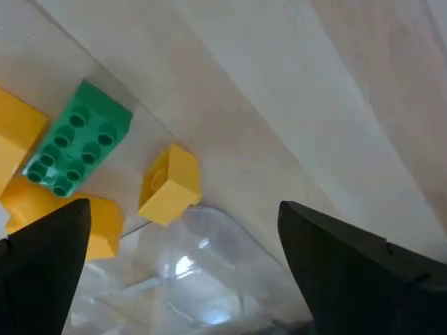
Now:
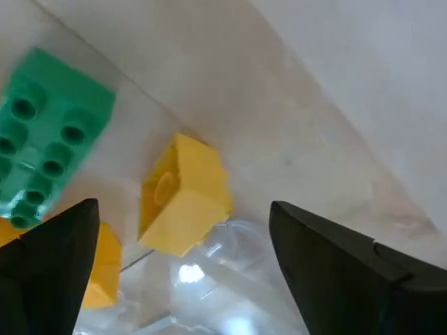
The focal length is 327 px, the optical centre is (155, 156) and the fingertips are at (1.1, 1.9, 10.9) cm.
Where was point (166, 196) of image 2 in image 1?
[159, 184]
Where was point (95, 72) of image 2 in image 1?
[121, 99]
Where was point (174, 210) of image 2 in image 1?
[162, 194]
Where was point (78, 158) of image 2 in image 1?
[105, 154]
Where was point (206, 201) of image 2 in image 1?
[184, 190]
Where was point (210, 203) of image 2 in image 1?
[187, 191]
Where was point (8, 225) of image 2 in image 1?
[51, 192]
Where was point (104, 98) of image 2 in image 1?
[125, 117]
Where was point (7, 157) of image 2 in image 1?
[60, 149]
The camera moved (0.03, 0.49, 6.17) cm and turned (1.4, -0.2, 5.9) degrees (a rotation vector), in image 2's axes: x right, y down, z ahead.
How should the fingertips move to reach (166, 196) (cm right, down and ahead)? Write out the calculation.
Match in image 1: (159, 184)
Lens distortion: small
Corrected for the turn = (159, 184) rotated by (-1.4, 0.2, -5.9) degrees = (163, 191)
Parallax in y = 191 − 196 = -5 px, too small to triangulate
Depth by eye ≈ 11.4 cm
Right of the camera = (x − centre x) × depth / focal length = (166 − 155) × 11.4 / 327 = 0.4 cm
Down from the camera = (y − centre y) × depth / focal length = (196 − 156) × 11.4 / 327 = 1.4 cm
Offset = (right, down, depth) − fingertips = (0.4, 1.4, 11.4) − (1.1, 1.9, 10.9) = (-0.7, -0.5, 0.5) cm
Would the fingertips close on that exact spot? maybe
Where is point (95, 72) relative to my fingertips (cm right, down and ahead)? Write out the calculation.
Match in image 1: (121, 99)
Lens distortion: small
Corrected for the turn = (121, 99) rotated by (-1.4, 0.2, -5.9) degrees = (117, 111)
Parallax in y = 111 − 72 = 39 px
Pixels from centre = 111 − 156 = -45 px
Depth = (focal length × move down − pixels from centre × move ahead) / parallax = (327 × 0.49 − (-45) × 6.17) / 39 = (160.23 − (-277.65)) / 39 = 437.88 / 39 = 11.2 cm
Right of the camera = (x − centre x) × depth / focal length = (95 − 155) × 11.2 / 327 = -2.1 cm
Down from the camera = (y − centre y) × depth / focal length = (72 − 156) × 11.2 / 327 = -2.9 cm
Offset = (right, down, depth) − fingertips = (-2.1, -2.9, 11.2) − (1.1, 1.9, 10.9) = (-3.2, -4.8, 0.3) cm
Would the fingertips close on that exact spot? no
